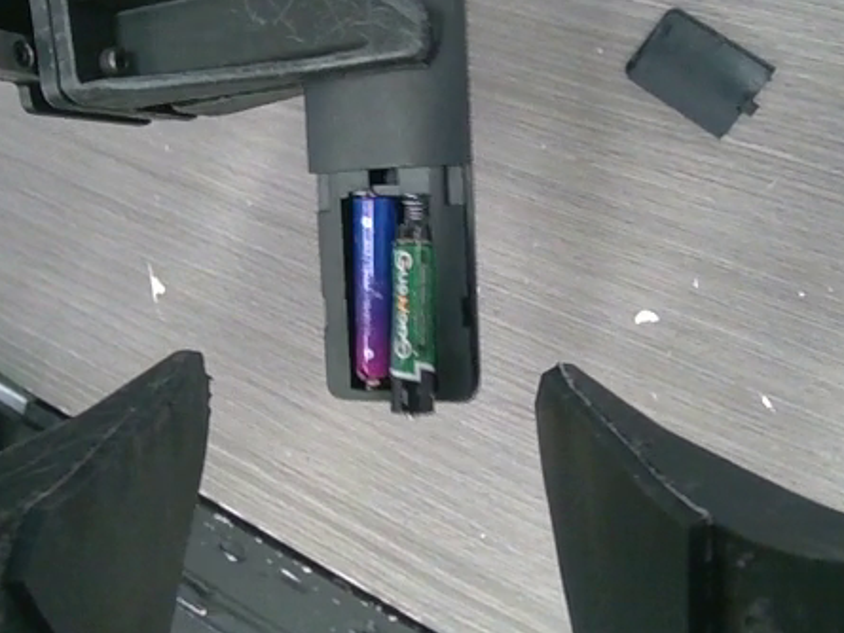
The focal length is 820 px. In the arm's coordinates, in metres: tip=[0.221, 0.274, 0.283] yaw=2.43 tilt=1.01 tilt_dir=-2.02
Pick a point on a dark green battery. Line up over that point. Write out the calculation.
Dark green battery: at (412, 306)
Where the gripper would land: (448, 373)
Error right in the image ≈ -0.005 m
Error up in the image ≈ 0.015 m
Image right, in the arm's axes = (cos(yaw), sin(yaw)) = (cos(2.43), sin(2.43)) = (-0.757, 0.653)
Image up, in the arm's axes = (-sin(yaw), cos(yaw)) = (-0.653, -0.757)
Move = error right · image right + error up · image up = -0.005 · (-0.757, 0.653) + 0.015 · (-0.653, -0.757) = (-0.006, -0.015) m
Target = tip + move = (0.221, 0.274) + (-0.006, -0.015) = (0.215, 0.259) m
Length of the move = √((-0.006)² + (-0.015)²) = 0.016 m
Already lined up (within 0.02 m)? 0.016 < 0.02, so yes
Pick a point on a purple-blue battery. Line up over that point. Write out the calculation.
Purple-blue battery: at (370, 275)
Where the gripper would land: (448, 373)
Error right in the image ≈ -0.017 m
Error up in the image ≈ 0.023 m
Image right, in the arm's axes = (cos(yaw), sin(yaw)) = (cos(2.43), sin(2.43)) = (-0.757, 0.653)
Image up, in the arm's axes = (-sin(yaw), cos(yaw)) = (-0.653, -0.757)
Move = error right · image right + error up · image up = -0.017 · (-0.757, 0.653) + 0.023 · (-0.653, -0.757) = (-0.002, -0.029) m
Target = tip + move = (0.221, 0.274) + (-0.002, -0.029) = (0.219, 0.245) m
Length of the move = √((-0.002)² + (-0.029)²) = 0.029 m
Already lined up (within 0.02 m)? 0.029 ≥ 0.02, so no
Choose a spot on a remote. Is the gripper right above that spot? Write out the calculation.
Remote: at (387, 120)
Where the gripper would land: (448, 373)
Error right in the image ≈ -0.009 m
Error up in the image ≈ 0.057 m
Image right, in the arm's axes = (cos(yaw), sin(yaw)) = (cos(2.43), sin(2.43)) = (-0.757, 0.653)
Image up, in the arm's axes = (-sin(yaw), cos(yaw)) = (-0.653, -0.757)
Move = error right · image right + error up · image up = -0.009 · (-0.757, 0.653) + 0.057 · (-0.653, -0.757) = (-0.030, -0.049) m
Target = tip + move = (0.221, 0.274) + (-0.030, -0.049) = (0.191, 0.225) m
Length of the move = √((-0.030)² + (-0.049)²) = 0.057 m
Lined up (within 0.02 m)? 0.057 ≥ 0.02, so no
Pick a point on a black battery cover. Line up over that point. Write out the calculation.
Black battery cover: at (700, 69)
Where the gripper would land: (448, 373)
Error right in the image ≈ 0.050 m
Error up in the image ≈ 0.136 m
Image right, in the arm's axes = (cos(yaw), sin(yaw)) = (cos(2.43), sin(2.43)) = (-0.757, 0.653)
Image up, in the arm's axes = (-sin(yaw), cos(yaw)) = (-0.653, -0.757)
Move = error right · image right + error up · image up = 0.050 · (-0.757, 0.653) + 0.136 · (-0.653, -0.757) = (-0.127, -0.070) m
Target = tip + move = (0.221, 0.274) + (-0.127, -0.070) = (0.094, 0.204) m
Length of the move = √((-0.127)² + (-0.070)²) = 0.145 m
Already lined up (within 0.02 m)? 0.145 ≥ 0.02, so no
